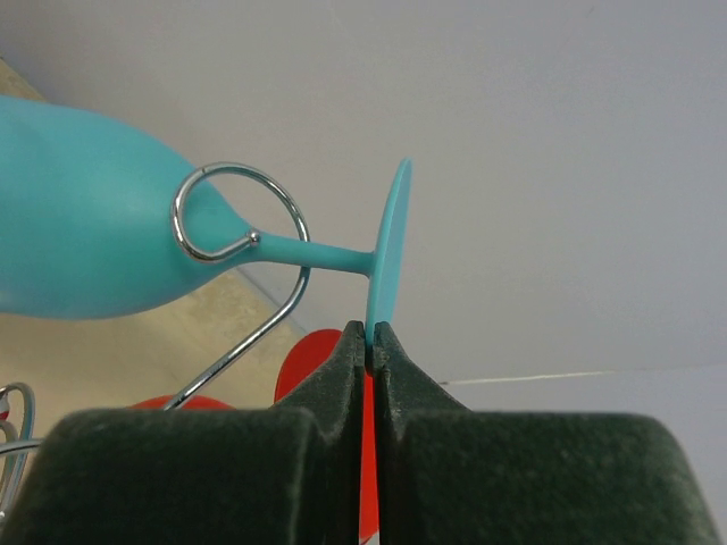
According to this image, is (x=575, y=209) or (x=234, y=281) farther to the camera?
(x=234, y=281)

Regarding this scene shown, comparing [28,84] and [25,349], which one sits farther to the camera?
[28,84]

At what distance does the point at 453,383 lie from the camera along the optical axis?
699mm

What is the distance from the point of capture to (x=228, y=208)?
15.8cm

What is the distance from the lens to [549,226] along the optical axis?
0.424 meters

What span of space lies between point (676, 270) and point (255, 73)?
0.427 meters

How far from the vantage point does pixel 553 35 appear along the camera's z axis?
11.69 inches

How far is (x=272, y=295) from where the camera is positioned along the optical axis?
2.009ft

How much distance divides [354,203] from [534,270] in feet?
0.669

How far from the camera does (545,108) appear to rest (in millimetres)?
336

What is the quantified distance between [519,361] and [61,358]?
535 mm

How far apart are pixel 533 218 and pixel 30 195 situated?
38.9cm

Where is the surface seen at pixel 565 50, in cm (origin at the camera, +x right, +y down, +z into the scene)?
(13.3, -15.6, 30.2)

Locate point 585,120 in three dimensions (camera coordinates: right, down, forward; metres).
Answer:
(0.163, -0.120, 0.335)

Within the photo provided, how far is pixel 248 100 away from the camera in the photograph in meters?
0.392

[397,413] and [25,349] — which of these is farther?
[25,349]

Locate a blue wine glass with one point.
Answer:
(91,244)

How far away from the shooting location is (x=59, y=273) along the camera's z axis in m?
0.135
